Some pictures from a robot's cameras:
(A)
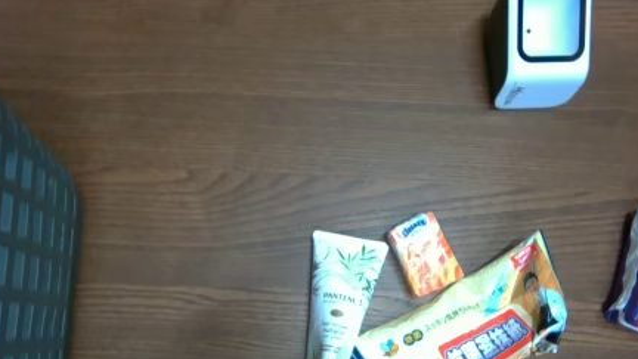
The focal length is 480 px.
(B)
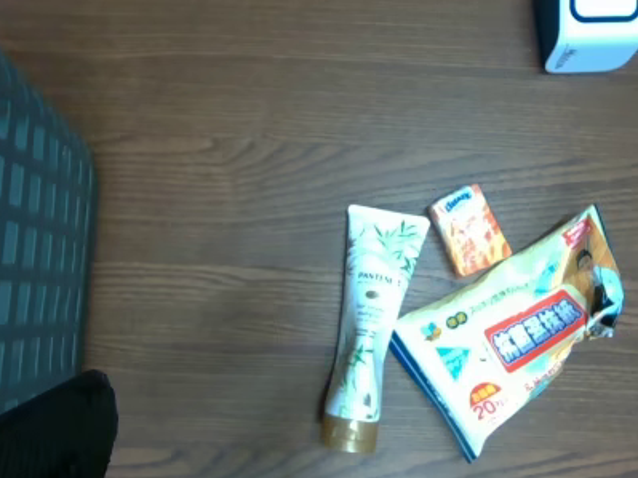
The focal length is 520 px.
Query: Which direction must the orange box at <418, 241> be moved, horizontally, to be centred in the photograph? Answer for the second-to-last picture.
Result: left
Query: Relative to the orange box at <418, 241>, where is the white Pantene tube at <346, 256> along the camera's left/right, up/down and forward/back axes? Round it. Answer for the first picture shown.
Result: 7 centimeters to the left, then 1 centimeter down, then 0 centimeters back
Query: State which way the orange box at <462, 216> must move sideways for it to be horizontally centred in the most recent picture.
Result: left
